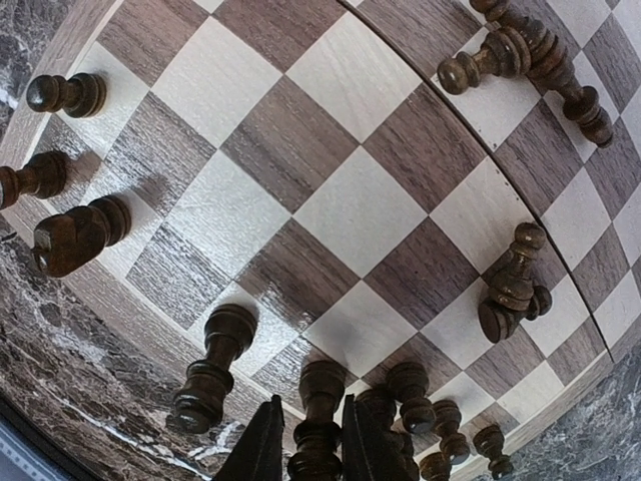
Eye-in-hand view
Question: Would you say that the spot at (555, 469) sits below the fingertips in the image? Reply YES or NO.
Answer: YES

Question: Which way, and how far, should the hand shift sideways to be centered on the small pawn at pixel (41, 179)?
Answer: left: 9.2 centimetres

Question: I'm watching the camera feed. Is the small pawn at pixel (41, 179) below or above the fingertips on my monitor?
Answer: above

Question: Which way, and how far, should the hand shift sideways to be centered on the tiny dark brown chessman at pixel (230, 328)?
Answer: left: 2.6 centimetres

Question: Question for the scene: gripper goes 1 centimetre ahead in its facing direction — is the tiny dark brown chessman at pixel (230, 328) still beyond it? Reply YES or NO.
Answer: YES

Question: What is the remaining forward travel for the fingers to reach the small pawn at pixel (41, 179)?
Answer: 2.9 centimetres

